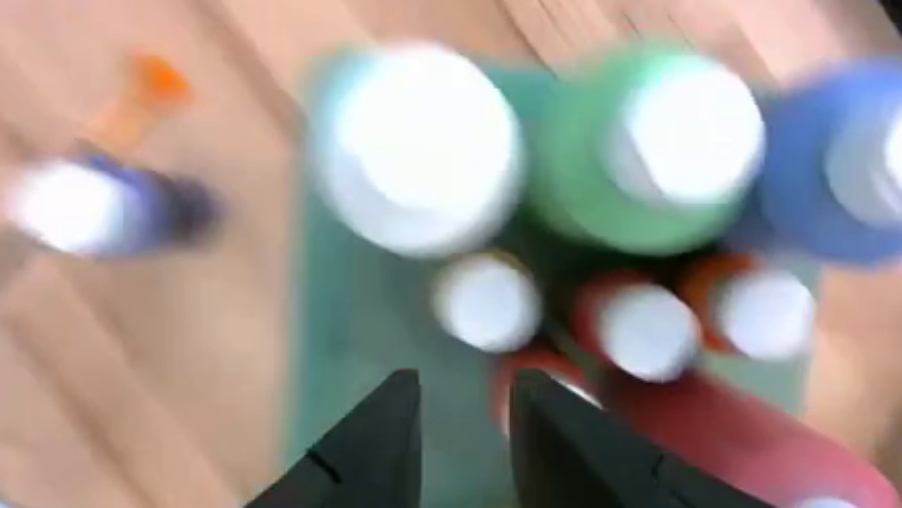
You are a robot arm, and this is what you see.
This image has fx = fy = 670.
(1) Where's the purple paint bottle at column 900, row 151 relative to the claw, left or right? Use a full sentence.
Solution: Relative to the gripper, the purple paint bottle at column 900, row 151 is on the right.
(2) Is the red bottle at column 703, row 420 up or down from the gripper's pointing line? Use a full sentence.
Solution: In the gripper frame, pointing straight at the red bottle at column 703, row 420 requires the gripper to move down.
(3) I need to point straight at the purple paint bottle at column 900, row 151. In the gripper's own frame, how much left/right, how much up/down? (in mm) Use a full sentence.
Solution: Aligning the claw with the purple paint bottle at column 900, row 151 in the gripper's frame takes 85 millimetres right and 35 millimetres up.
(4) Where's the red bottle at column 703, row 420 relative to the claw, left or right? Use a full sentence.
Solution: Relative to the gripper, the red bottle at column 703, row 420 is on the right.
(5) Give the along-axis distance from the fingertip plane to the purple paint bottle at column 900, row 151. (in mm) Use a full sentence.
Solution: The gripper's remaining advance to be level with the purple paint bottle at column 900, row 151 is 36 millimetres.
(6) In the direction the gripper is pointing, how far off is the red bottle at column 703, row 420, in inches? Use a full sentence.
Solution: The red bottle at column 703, row 420 lies ahead of the gripper tips, along the gripper axis, by 3.2 inches.
